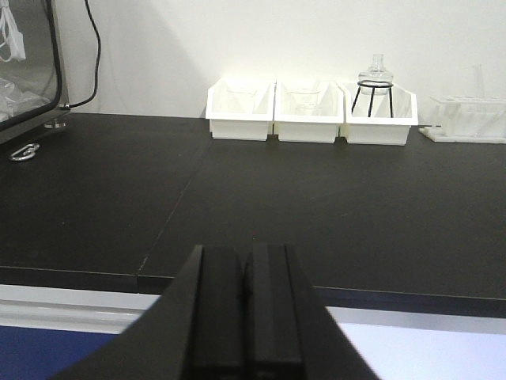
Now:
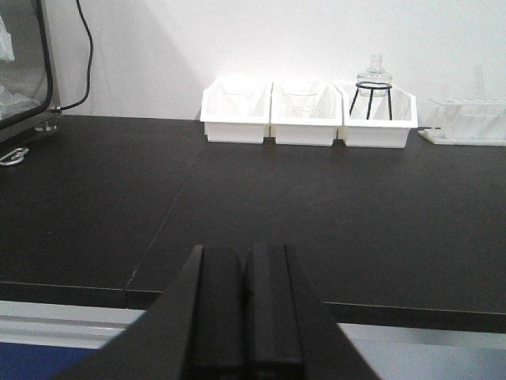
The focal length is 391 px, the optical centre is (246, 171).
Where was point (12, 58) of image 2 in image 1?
[23, 57]
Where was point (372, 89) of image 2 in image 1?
[374, 88]
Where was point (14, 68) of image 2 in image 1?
[25, 66]
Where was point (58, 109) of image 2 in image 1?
[67, 107]
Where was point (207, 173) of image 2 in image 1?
[212, 168]
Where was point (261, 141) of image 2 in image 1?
[265, 138]
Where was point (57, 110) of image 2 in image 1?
[66, 108]
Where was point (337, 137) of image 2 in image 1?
[340, 134]
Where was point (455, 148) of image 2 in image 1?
[454, 145]
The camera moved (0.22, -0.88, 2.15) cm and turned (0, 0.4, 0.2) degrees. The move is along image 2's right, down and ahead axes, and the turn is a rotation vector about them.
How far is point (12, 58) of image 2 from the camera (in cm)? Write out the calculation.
In image 1: (23, 57)
Lens distortion: small
With the camera's turn undone = (23, 57) rotated by (0, -0.4, -0.2) degrees = (19, 57)
Shift in x = 19 - 12 = 7 px, too small to triangulate
Depth ≈ 81.1 cm
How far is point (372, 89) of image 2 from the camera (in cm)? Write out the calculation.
In image 1: (374, 88)
Lens distortion: small
With the camera's turn undone = (374, 88) rotated by (0, -0.4, -0.2) degrees = (371, 88)
Shift in x = 371 - 372 = -1 px, too small to triangulate
Depth ≈ 87.5 cm
